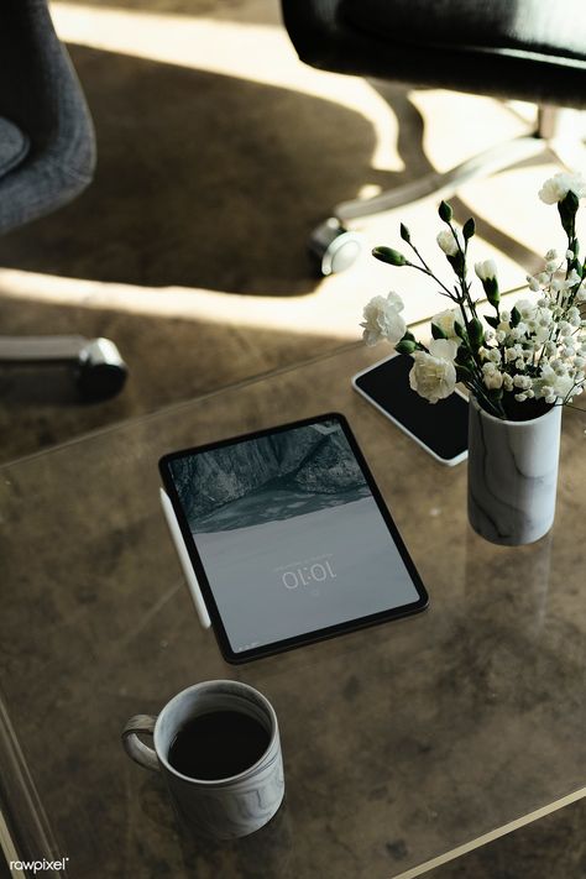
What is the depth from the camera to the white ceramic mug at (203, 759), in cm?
156.6
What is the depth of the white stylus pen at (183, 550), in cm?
177.4
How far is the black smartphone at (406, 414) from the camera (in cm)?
186.0
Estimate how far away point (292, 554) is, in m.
1.772
